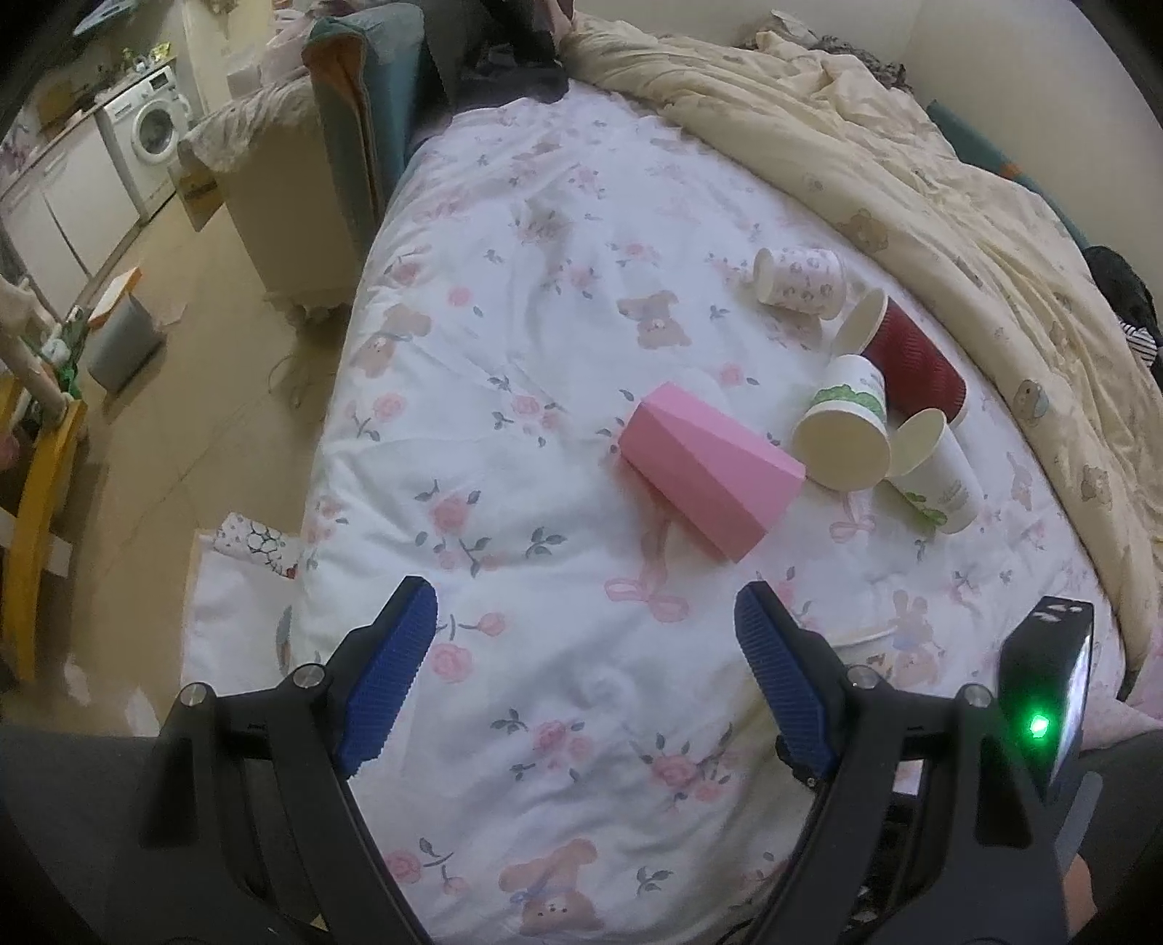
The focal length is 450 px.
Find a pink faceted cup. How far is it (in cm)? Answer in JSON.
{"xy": [709, 469], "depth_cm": 21.7}
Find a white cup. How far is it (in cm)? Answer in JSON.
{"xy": [938, 477], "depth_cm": 23.9}
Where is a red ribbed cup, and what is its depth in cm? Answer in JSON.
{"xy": [913, 360], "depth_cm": 27.8}
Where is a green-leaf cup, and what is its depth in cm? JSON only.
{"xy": [847, 429], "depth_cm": 24.0}
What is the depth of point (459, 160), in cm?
37.9
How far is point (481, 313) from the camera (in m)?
0.29
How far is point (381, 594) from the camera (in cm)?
20.1
